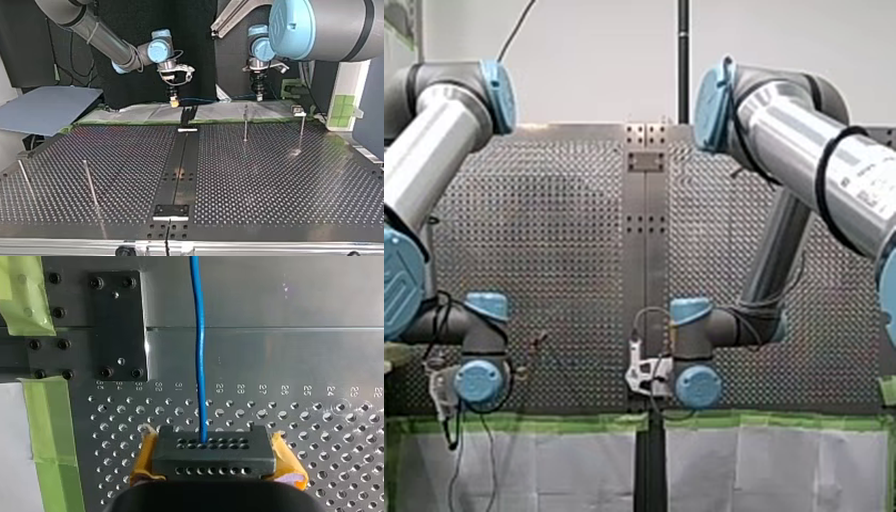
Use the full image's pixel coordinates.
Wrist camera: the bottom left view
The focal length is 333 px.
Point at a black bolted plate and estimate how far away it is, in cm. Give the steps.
Location: (117, 322)
Edges: (114, 271), (120, 380)
Size in pixels = √((120 - 114)² + (380 - 271)²) = 109 px
Real size ≈ 9.7 cm
Depth = focal length × real size / size in pixels = 333 × 9.7 / 109 = 29.6 cm
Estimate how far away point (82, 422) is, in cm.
34.7
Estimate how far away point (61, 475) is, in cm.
37.1
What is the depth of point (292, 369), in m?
0.300
